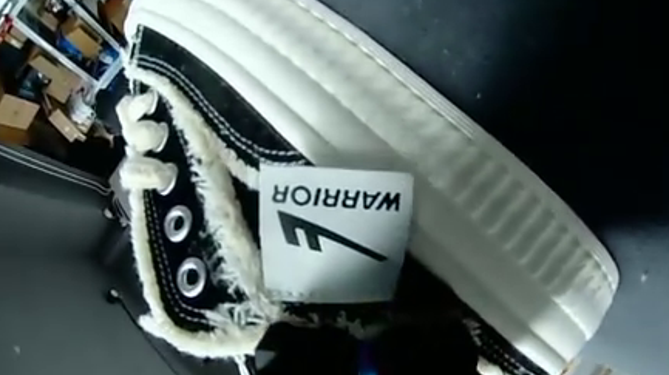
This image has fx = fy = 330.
Query: Which way should the camera pan to push the white ribbed rubber sole further from the centre of the view, left or right?
Result: left
Query: In the camera's view, should the gripper head right or left to get from the white ribbed rubber sole to the shoe?
Result: left
